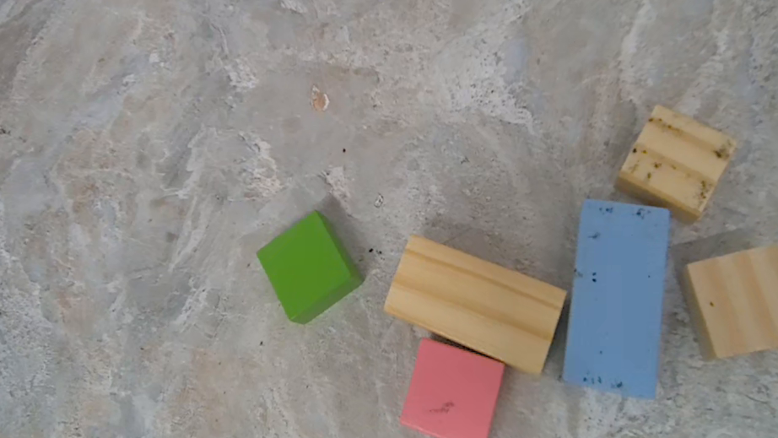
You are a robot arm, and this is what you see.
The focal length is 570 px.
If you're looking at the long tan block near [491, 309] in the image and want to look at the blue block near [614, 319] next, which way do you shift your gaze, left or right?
Right.
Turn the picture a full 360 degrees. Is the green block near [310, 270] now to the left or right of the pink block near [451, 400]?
Left.
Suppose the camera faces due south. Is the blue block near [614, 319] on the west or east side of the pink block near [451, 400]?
West.
